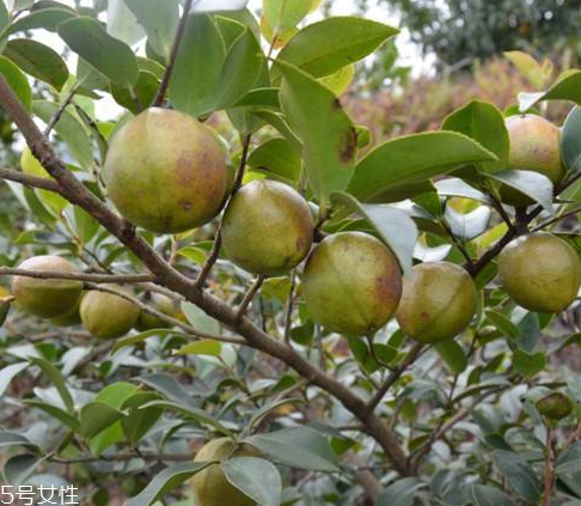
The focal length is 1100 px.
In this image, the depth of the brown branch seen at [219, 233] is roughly 0.39 metres.
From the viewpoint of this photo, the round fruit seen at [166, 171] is 0.34 metres away.
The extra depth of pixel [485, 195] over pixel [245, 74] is 0.06 metres.
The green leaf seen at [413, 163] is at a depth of 0.36 metres.
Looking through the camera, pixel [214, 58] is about 0.36 metres away.
